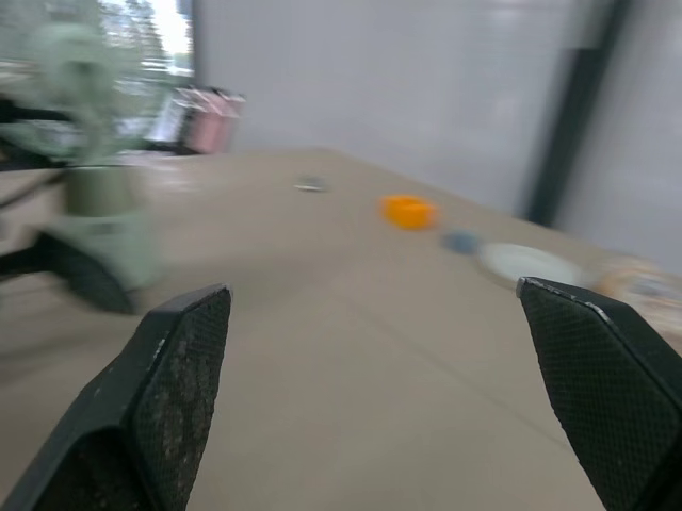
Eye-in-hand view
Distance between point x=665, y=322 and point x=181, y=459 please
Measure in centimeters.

Close to 42.0 cm.

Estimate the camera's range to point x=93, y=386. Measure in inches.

2.4 in.

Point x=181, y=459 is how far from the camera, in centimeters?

Looks like 6.9 cm.

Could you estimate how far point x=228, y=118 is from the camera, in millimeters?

1008 mm, roughly.

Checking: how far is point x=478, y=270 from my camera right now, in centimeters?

Estimated at 46.7 cm.

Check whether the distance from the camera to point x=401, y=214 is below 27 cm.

No.

